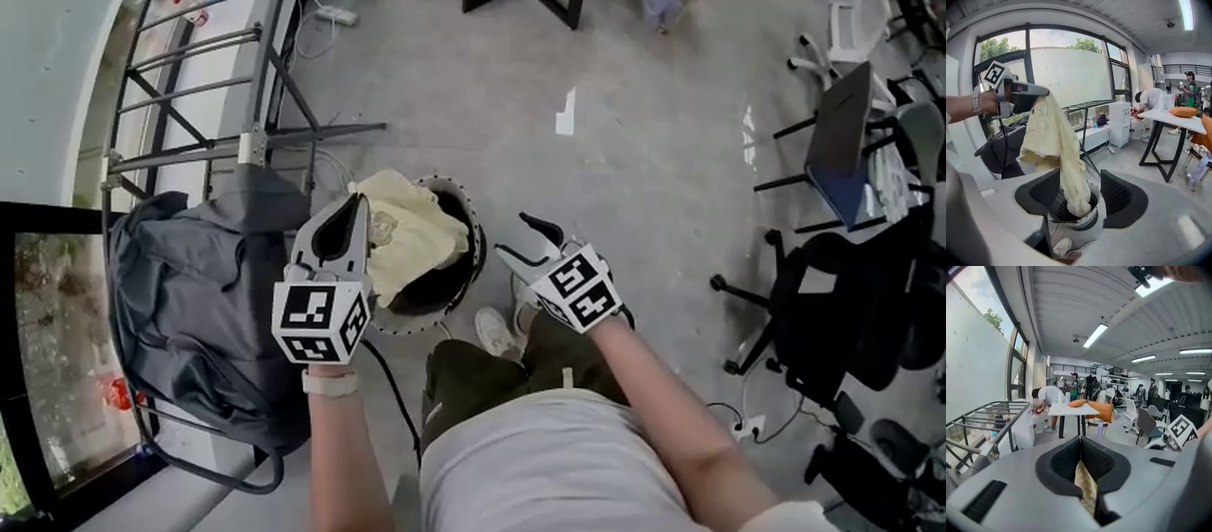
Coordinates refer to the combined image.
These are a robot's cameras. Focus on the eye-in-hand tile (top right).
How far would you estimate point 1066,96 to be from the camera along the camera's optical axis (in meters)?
1.273

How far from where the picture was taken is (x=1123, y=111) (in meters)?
1.100

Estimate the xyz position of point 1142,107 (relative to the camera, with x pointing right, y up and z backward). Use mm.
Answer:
(1144, 460, -1145)

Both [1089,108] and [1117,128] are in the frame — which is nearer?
[1117,128]

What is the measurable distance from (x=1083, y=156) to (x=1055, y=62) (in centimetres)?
166.0

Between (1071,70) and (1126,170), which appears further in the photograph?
(1071,70)

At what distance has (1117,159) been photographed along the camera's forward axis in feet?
3.683

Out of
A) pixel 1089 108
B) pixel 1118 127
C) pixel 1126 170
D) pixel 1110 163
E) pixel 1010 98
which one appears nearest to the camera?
pixel 1010 98

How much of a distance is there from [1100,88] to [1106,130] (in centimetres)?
93.0

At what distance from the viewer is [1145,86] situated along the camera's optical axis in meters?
1.525

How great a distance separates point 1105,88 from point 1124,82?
93.7 centimetres

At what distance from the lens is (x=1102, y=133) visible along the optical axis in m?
1.378

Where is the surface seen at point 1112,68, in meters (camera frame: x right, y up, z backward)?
(0.775, 1.484, -1.429)

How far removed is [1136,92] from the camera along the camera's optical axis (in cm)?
181.7

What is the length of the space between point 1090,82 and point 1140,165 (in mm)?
1666

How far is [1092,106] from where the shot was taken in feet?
1.885

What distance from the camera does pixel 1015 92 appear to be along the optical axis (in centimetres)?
15.1
